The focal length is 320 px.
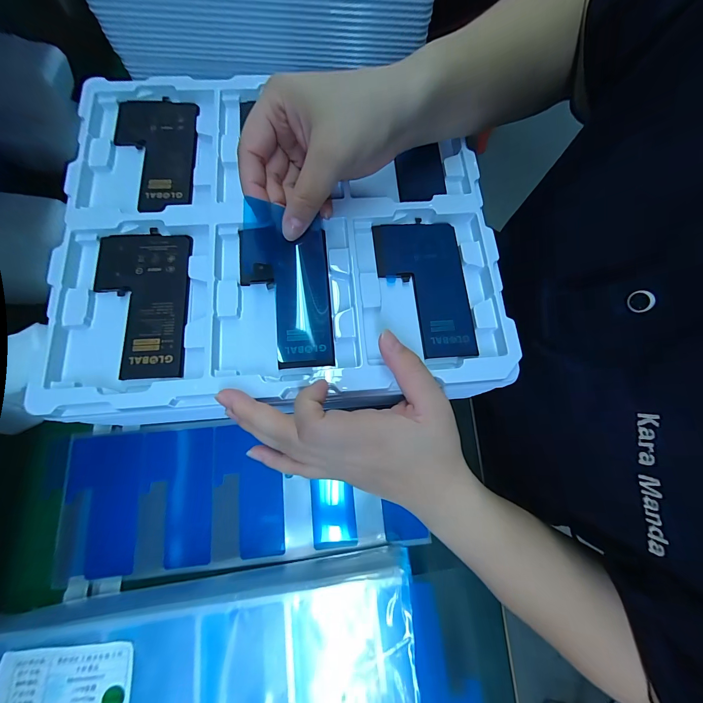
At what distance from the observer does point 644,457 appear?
17.0 centimetres

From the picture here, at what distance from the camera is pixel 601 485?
195 millimetres

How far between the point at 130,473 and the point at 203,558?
0.093 m

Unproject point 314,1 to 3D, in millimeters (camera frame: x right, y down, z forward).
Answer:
(-34, -325, 297)

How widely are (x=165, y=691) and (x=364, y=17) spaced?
563 millimetres

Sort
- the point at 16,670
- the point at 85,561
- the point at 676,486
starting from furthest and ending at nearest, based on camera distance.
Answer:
1. the point at 85,561
2. the point at 16,670
3. the point at 676,486

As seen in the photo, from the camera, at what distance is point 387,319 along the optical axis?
0.232m

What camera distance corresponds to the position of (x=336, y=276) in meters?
0.243

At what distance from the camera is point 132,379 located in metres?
0.215

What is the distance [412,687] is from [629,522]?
17.2cm

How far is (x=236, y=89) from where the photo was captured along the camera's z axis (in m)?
0.276

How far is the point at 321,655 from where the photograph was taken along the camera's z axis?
208 mm

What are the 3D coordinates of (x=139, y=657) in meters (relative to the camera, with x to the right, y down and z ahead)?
(-0.137, 0.197, 0.206)

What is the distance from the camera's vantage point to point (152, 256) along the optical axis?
0.236m

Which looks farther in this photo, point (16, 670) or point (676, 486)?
point (16, 670)

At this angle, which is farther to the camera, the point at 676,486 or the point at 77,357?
the point at 77,357

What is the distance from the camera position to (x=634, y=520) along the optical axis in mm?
178

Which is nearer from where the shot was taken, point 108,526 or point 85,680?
point 85,680

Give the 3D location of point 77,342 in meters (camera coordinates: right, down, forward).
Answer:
(-0.188, -0.006, 0.219)

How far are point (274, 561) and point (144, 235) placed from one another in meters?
0.273

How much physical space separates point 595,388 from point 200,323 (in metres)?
0.259

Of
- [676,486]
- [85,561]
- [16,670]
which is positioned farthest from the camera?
[85,561]

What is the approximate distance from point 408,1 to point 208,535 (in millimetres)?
499
